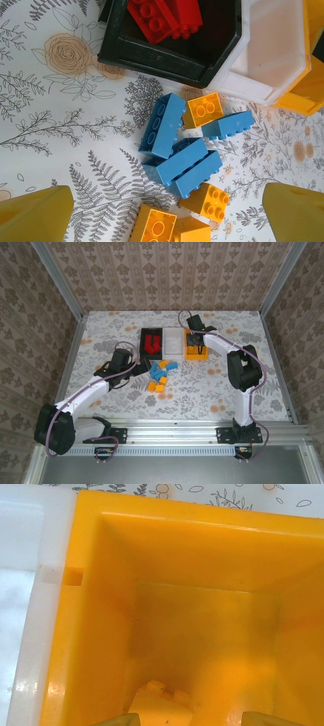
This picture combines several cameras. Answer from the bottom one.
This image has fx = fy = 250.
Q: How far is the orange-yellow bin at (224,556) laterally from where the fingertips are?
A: That's 1.7 cm right.
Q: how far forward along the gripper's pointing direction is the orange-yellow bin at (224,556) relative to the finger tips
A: Approx. 5.7 cm.
